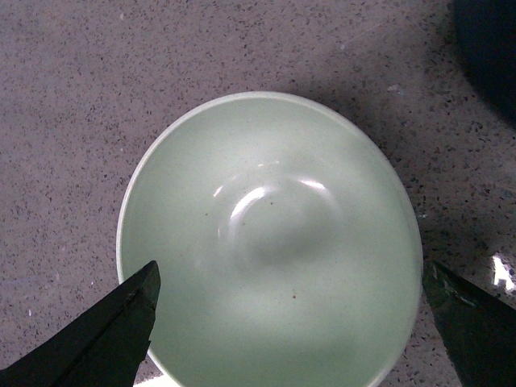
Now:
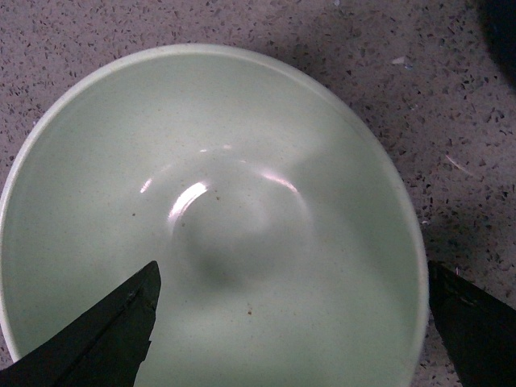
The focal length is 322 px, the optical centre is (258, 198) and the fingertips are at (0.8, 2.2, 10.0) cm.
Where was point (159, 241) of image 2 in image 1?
[224, 236]
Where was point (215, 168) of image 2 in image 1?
[270, 179]
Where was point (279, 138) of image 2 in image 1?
[312, 152]
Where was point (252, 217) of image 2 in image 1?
[298, 217]
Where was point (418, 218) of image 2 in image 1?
[415, 212]
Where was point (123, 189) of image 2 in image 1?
[200, 193]
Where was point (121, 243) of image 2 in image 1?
[196, 236]
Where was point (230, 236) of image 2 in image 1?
[280, 233]
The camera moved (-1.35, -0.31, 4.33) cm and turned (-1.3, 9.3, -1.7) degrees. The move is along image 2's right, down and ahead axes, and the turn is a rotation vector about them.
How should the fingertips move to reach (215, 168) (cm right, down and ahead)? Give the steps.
Same point in image 1: (270, 179)
Lens distortion: too large to triangulate
Depth by eye ≈ 13.6 cm
Right of the camera = (x - centre x) · depth / focal length = (215 - 258) · 13.6 / 322 = -1.8 cm
Down from the camera = (y - centre y) · depth / focal length = (168 - 198) · 13.6 / 322 = -1.3 cm
From the fingertips = (right, down, depth) - fingertips = (-1.8, -1.3, 13.6) - (0.8, 2.2, 10.0) = (-2.6, -3.5, 3.6) cm
Between the fingers? no
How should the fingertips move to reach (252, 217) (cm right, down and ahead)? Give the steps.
Same point in image 1: (298, 217)
Lens distortion: small
With the camera's turn undone = (298, 217) rotated by (1.3, -9.3, 1.7) degrees = (245, 210)
Parallax in x = 245 - 252 = -7 px, too small to triangulate
Depth by eye ≈ 13.9 cm
Right of the camera = (x - centre x) · depth / focal length = (252 - 258) · 13.9 / 322 = -0.3 cm
Down from the camera = (y - centre y) · depth / focal length = (217 - 198) · 13.9 / 322 = 0.8 cm
From the fingertips = (right, down, depth) - fingertips = (-0.3, 0.8, 13.9) - (0.8, 2.2, 10.0) = (-1.1, -1.4, 3.9) cm
Between the fingers? no
